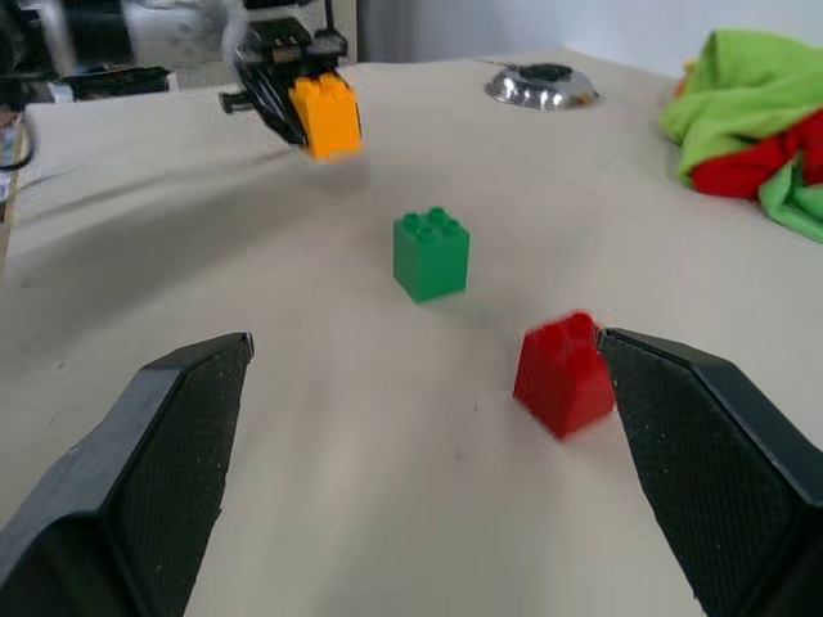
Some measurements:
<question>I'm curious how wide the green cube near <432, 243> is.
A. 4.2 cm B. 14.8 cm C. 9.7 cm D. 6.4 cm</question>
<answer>A</answer>
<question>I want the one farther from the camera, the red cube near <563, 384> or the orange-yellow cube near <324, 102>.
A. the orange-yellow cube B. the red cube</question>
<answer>A</answer>
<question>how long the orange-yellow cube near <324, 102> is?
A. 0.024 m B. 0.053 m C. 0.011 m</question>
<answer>B</answer>
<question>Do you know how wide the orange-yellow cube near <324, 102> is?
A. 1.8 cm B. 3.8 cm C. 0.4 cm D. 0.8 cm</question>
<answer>B</answer>
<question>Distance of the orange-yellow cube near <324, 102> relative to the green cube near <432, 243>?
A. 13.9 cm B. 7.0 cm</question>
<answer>A</answer>
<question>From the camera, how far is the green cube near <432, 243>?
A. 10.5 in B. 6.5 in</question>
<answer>A</answer>
